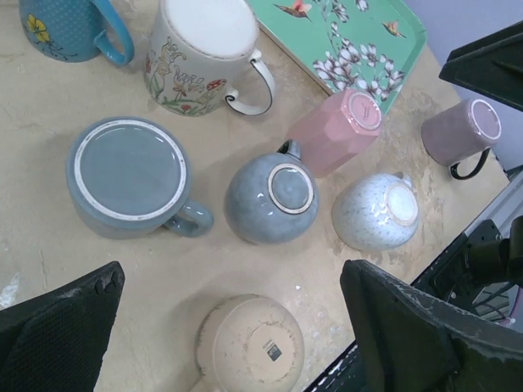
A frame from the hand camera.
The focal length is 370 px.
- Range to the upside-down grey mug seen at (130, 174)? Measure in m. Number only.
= 0.305
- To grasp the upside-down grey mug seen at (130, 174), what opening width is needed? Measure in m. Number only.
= 0.099
